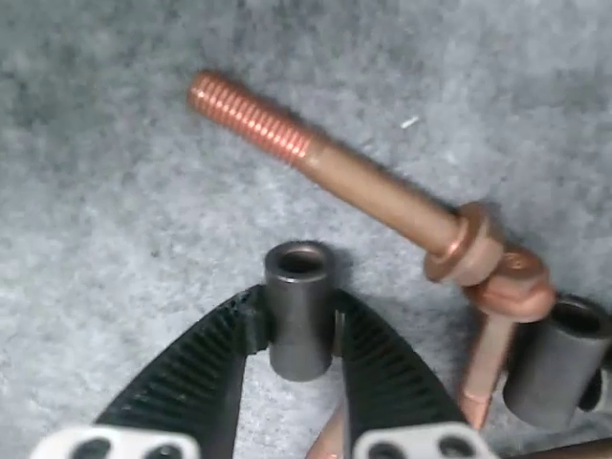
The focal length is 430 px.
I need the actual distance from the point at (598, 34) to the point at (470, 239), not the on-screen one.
4.6 cm.
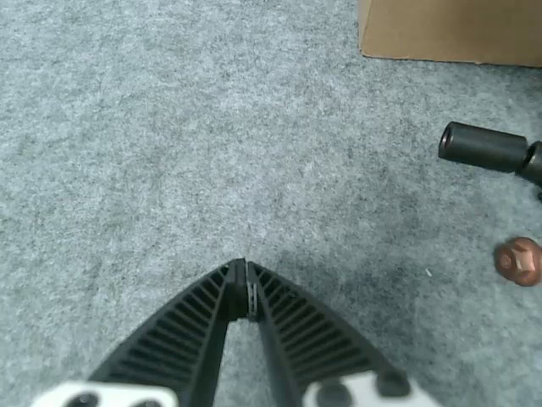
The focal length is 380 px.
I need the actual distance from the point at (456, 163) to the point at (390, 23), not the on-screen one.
8.3 cm.
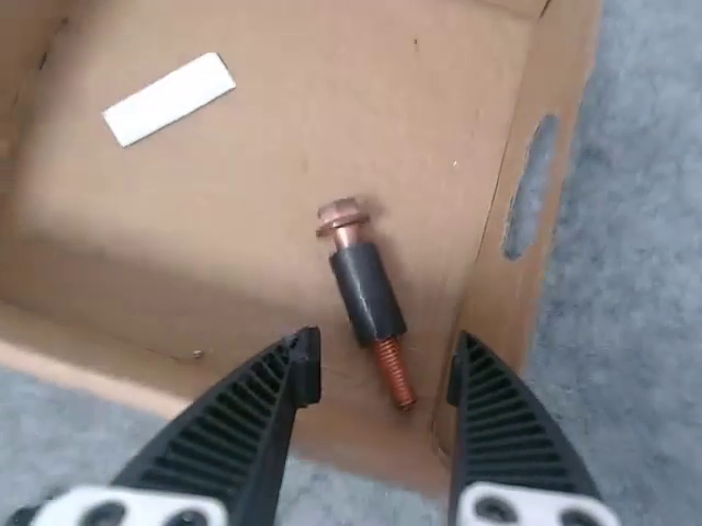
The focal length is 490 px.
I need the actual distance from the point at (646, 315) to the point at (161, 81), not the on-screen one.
21.4 cm.
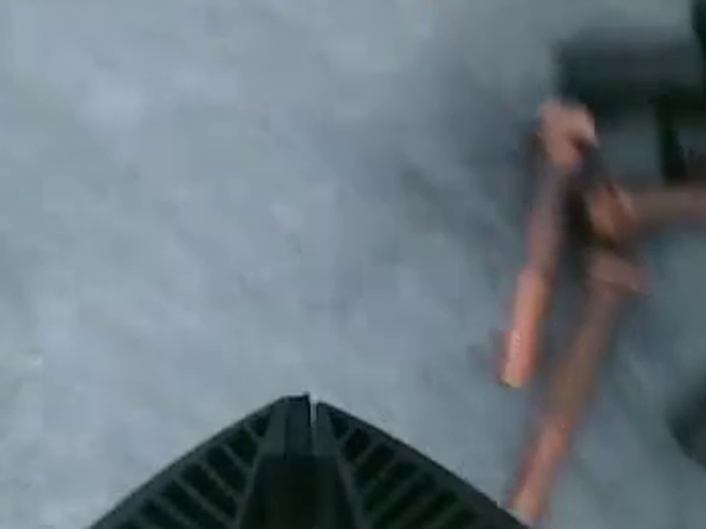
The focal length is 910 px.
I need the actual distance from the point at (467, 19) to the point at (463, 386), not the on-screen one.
10.3 cm.
